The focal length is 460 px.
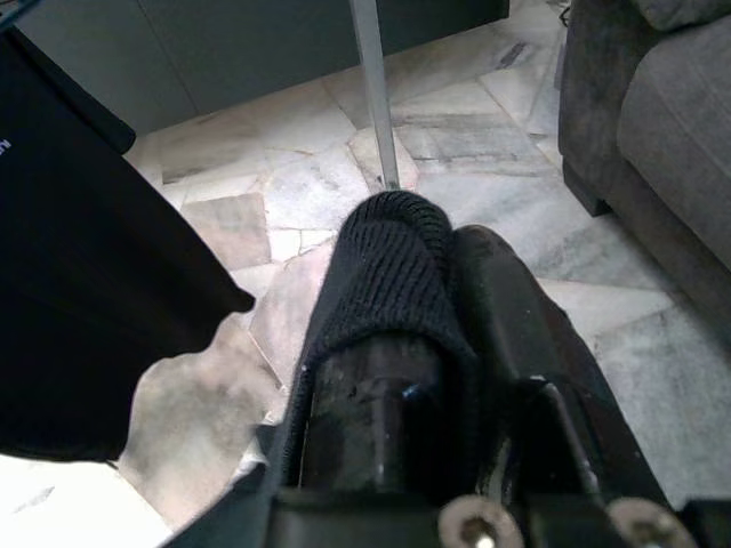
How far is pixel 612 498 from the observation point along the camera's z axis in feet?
0.200

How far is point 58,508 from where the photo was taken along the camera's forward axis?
0.825 meters

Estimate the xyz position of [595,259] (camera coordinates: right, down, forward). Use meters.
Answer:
(0.466, -0.020, 0.923)

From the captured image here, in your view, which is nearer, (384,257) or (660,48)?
(384,257)

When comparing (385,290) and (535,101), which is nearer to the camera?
(385,290)

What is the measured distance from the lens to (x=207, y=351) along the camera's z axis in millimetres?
959

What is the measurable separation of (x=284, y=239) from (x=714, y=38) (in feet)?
2.802

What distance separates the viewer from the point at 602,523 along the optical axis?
5.6cm

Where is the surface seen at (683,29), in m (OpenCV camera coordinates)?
(0.419, -0.315, 0.599)

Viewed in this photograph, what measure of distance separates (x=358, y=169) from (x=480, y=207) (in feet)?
1.121

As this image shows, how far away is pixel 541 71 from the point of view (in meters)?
1.324

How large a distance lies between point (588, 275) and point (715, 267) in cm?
27.3

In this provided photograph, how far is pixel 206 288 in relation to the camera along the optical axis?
81.2 centimetres

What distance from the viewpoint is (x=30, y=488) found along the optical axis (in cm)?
85.7

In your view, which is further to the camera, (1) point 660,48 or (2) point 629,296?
(2) point 629,296

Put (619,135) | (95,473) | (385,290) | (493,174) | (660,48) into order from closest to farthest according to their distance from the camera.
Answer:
(385,290) < (660,48) < (619,135) < (95,473) < (493,174)

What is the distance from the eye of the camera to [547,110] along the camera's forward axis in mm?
1217

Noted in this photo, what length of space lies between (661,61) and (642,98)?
0.050m

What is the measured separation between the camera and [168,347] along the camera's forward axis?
0.811 meters

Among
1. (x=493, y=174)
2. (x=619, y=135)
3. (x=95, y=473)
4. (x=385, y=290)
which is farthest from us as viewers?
(x=493, y=174)

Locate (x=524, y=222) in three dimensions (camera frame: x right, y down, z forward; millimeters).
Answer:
(352, -104, 1008)

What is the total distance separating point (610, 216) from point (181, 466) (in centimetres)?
98.4

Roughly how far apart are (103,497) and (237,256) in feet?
1.798
